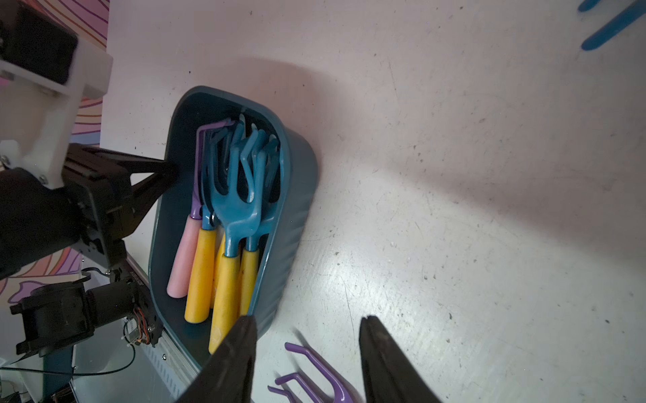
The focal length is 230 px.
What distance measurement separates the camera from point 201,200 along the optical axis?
24.6 centimetres

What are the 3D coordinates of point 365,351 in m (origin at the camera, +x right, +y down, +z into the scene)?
(0.020, 0.055, 0.088)

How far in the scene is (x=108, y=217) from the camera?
17.1cm

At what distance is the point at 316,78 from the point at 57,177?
0.21 m

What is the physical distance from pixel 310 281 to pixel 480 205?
159 mm

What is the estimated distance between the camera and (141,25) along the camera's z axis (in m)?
0.38

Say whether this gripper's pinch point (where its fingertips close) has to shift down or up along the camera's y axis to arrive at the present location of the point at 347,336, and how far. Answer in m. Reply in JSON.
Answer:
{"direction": "down", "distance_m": 0.068}

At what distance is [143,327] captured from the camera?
1.295 ft

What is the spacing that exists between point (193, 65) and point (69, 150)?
203 mm

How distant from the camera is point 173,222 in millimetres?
274

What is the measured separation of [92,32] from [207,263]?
55.5 centimetres

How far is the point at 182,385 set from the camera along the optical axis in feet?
1.18

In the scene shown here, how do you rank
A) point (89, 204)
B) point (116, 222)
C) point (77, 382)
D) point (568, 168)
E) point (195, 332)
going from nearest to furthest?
point (568, 168)
point (89, 204)
point (116, 222)
point (195, 332)
point (77, 382)

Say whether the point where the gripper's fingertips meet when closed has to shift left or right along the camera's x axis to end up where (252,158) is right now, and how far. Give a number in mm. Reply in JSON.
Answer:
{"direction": "left", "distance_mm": 58}

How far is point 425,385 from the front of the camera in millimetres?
62

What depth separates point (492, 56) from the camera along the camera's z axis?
15.0 cm

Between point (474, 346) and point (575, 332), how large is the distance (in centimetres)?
5.5

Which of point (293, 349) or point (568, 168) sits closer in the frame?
point (568, 168)

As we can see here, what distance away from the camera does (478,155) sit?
0.16m

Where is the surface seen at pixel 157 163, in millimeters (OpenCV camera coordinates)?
(-160, -36, 232)

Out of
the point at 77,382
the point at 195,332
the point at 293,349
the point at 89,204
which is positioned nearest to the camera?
the point at 89,204

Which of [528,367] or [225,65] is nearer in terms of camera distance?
[528,367]

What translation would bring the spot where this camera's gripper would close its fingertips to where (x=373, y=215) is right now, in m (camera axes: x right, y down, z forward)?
(0.051, -0.039, 0.099)

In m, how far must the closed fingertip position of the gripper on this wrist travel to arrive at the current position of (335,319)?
0.14

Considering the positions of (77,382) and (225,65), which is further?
(77,382)

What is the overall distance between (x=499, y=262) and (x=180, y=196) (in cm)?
31.1

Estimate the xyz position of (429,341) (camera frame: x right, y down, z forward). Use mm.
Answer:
(91, 103, 177)
